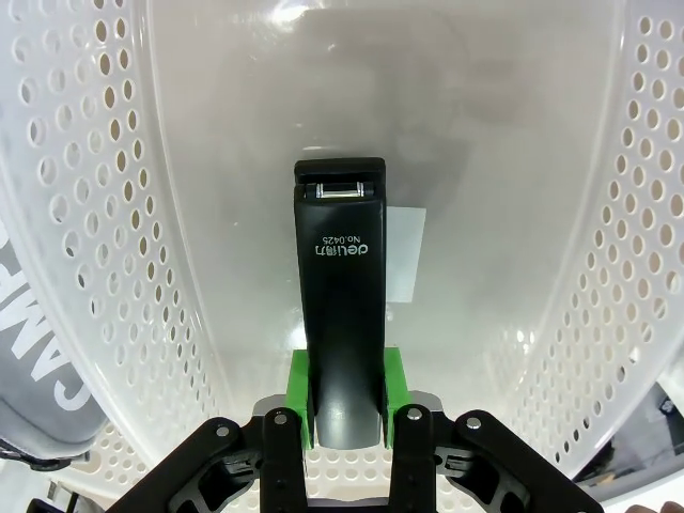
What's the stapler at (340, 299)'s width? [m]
0.025m.
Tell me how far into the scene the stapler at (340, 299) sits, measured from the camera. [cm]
11.6cm.
